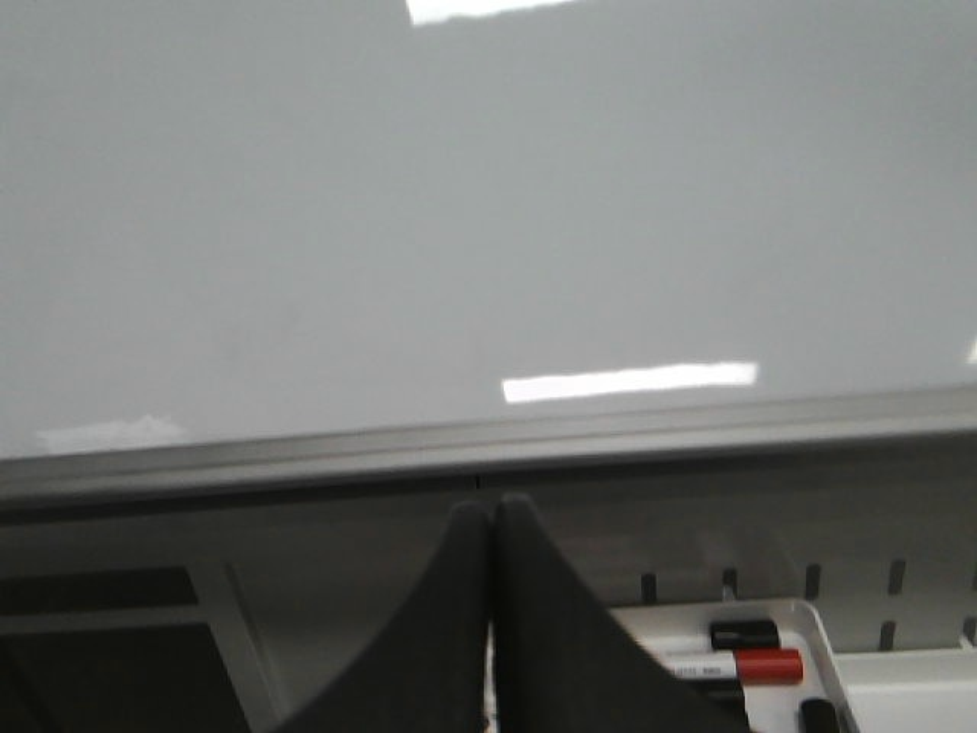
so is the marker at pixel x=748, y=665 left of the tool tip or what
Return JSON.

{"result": false}

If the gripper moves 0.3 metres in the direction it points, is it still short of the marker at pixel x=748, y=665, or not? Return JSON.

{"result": false}

